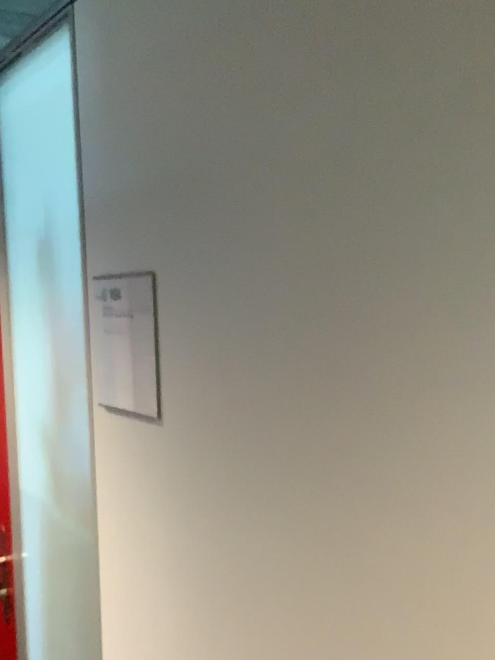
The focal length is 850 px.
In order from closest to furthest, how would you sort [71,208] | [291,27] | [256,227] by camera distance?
[291,27]
[256,227]
[71,208]

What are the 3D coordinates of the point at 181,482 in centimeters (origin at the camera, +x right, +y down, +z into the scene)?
(-9, 21, 116)

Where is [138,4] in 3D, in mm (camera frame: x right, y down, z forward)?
(-153, -454, 1196)

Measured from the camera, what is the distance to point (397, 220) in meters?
0.76

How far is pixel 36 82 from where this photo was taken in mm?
1573

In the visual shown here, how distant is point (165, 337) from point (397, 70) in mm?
534

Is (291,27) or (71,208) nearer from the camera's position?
(291,27)

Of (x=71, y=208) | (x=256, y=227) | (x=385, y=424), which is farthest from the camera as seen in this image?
(x=71, y=208)

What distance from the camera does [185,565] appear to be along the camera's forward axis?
116 cm

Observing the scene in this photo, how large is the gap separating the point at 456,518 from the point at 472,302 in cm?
18

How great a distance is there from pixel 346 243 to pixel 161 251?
1.32 feet

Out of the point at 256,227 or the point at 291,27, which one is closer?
the point at 291,27

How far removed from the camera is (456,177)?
70 centimetres

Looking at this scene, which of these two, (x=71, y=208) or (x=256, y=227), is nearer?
(x=256, y=227)

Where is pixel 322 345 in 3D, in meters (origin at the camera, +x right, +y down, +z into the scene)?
(0.08, 0.02, 0.87)

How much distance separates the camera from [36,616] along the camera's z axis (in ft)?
5.75

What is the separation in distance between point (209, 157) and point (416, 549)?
1.76 feet

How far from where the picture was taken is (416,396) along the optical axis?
754 millimetres

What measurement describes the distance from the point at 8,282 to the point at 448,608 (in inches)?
51.1

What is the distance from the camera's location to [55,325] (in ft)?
5.09

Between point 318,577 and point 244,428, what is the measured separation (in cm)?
20

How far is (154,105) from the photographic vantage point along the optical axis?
1.17m

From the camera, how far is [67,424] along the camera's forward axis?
1.55 metres
